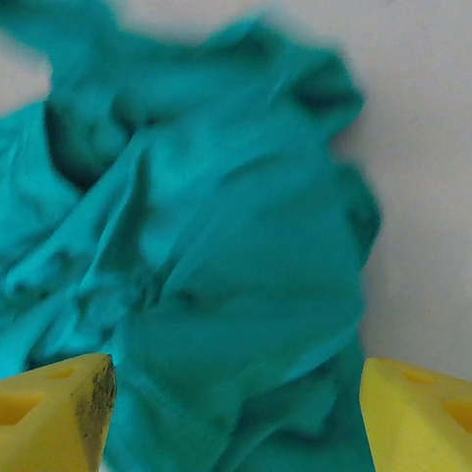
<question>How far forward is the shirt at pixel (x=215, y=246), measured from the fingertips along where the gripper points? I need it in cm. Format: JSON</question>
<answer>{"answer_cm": 6.7}</answer>
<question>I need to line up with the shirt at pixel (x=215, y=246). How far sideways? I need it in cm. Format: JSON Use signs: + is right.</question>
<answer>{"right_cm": -0.9}</answer>
